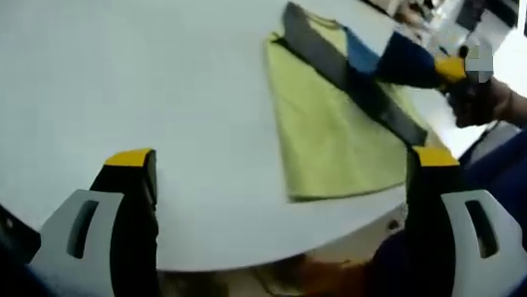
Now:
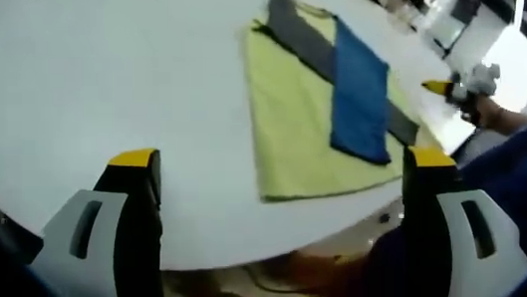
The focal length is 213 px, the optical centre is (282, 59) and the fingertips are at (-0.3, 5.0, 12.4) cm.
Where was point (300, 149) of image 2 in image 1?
[322, 153]
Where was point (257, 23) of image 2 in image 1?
[275, 35]
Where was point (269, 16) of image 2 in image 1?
[285, 28]
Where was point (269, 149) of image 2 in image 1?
[294, 153]
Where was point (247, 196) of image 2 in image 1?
[271, 197]
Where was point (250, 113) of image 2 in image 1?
[276, 120]
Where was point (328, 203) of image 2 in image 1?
[348, 204]
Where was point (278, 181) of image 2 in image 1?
[304, 183]
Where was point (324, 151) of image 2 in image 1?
[343, 156]
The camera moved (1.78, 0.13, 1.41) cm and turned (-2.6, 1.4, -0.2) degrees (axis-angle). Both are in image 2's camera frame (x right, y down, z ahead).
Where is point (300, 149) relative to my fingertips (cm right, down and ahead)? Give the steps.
Match in image 1: (322, 153)
Lens distortion: too large to triangulate
Estimated depth ≈ 18.4 cm
Right of the camera ≈ 1.7 cm
Down from the camera ≈ 8.3 cm
Offset = (right, down, depth) − fingertips = (1.7, 8.3, 18.4) − (-0.3, 5.0, 12.4) = (2.0, 3.3, 6.0) cm
Between the fingers? no
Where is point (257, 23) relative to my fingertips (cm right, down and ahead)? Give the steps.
Match in image 1: (275, 35)
Lens distortion: small
Corrected for the turn = (275, 35) rotated by (2.6, -1.4, 0.2) degrees = (270, 25)
Parallax in x = 270 − 257 = 13 px
Pixels from centre = 270 − 282 = -12 px
Depth = (focal length × move right − pixels from centre × move ahead) / parallax = (213 × 1.78 − (-12) × 1.41) / 13 = (379.14 − (-16.92)) / 13 = 396.06 / 13 = 30.5 cm
Right of the camera = (x − centre x) × depth / focal length = (257 − 282) × 30.5 / 213 = -3.6 cm
Down from the camera = (y − centre y) × depth / focal length = (23 − 59) × 30.5 / 213 = -5.2 cm
Offset = (right, down, depth) − fingertips = (-3.6, -5.2, 30.5) − (-0.3, 5.0, 12.4) = (-3.3, -10.2, 18.1) cm
Between the fingers? no
